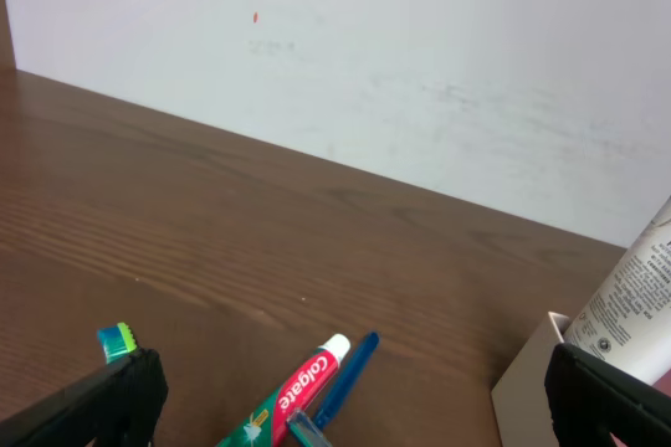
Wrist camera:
### I want to point straight at the red-and-green toothpaste tube at pixel column 264, row 416. In my camera view, up or down?
Down

### In which direction and by how much should the end effector translate sideways to align with the red-and-green toothpaste tube at pixel column 264, row 416?
1.9 inches to the left

### What is the depth gap between the gripper fingertips and the red-and-green toothpaste tube at pixel column 264, row 416, along the approach direction only?
Roughly 3.7 inches

